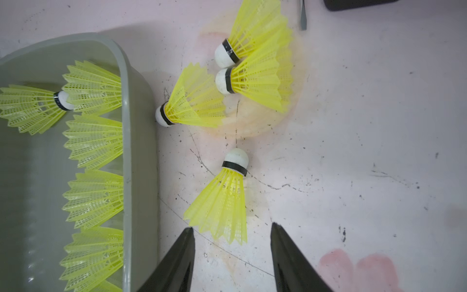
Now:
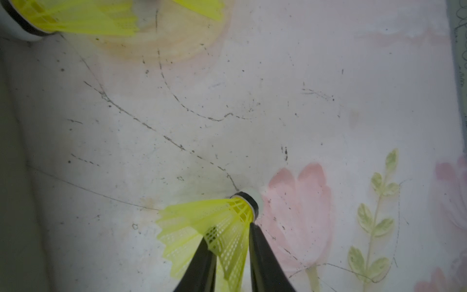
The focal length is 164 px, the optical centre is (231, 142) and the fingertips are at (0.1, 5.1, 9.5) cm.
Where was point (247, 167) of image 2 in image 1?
[298, 236]
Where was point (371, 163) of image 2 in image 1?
out of view
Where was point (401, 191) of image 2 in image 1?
out of view
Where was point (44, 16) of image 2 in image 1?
[173, 115]
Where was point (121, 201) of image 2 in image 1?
[199, 233]
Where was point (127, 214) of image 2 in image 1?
[202, 244]
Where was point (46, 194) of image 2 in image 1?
[163, 215]
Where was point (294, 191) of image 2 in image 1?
[351, 277]
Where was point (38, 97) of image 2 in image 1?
[167, 156]
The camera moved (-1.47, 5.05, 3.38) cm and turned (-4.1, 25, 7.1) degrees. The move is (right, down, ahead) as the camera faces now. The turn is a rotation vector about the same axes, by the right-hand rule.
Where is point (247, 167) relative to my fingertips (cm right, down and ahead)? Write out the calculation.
Match in image 1: (298, 236)
Lens distortion: small, but non-square pixels can throw off triangulation
Estimated depth ≈ 15.4 cm
Right of the camera = (x - centre x) · depth / focal length = (247 - 231) · 15.4 / 164 = 1.5 cm
Down from the camera = (y - centre y) · depth / focal length = (167 - 142) · 15.4 / 164 = 2.3 cm
From the fingertips = (right, down, depth) - fingertips = (1.5, 2.3, 15.4) - (0.1, 5.1, 9.5) = (1.4, -2.8, 5.9) cm
Is that point where the fingertips would close? no
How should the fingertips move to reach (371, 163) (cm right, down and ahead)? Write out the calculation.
Match in image 1: out of view, so can't triangulate
Estimated depth ≈ 18.0 cm
Right of the camera ≈ 15.5 cm
Down from the camera ≈ 2.2 cm
From the fingertips = (right, down, depth) - fingertips = (15.5, 2.2, 18.0) - (0.1, 5.1, 9.5) = (15.4, -2.9, 8.5) cm
Is that point where the fingertips would close? no
